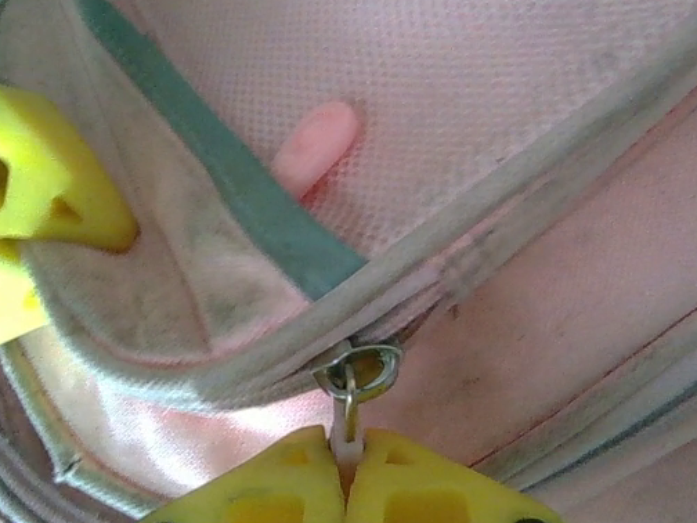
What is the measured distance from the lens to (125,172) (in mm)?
116

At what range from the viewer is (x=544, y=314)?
108mm

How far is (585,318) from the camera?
4.24 inches

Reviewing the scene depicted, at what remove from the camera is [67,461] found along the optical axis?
4.44 inches

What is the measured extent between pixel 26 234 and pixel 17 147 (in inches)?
0.60

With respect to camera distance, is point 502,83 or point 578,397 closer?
point 502,83

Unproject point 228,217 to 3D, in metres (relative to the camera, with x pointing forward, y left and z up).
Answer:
(0.099, 0.022, 0.008)

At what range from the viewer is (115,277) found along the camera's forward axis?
0.100 m

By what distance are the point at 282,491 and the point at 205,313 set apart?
0.034 meters

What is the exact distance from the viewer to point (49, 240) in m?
0.097

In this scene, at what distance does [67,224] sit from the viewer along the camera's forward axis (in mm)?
99

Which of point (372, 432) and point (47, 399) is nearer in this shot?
point (372, 432)

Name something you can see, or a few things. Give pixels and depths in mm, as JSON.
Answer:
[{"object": "metal slider", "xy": [358, 372], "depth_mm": 88}]

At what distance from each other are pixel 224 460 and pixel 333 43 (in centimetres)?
8.4

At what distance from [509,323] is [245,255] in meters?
0.054

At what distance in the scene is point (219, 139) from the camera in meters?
0.106

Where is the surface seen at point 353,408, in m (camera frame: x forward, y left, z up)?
(0.085, -0.001, -0.023)
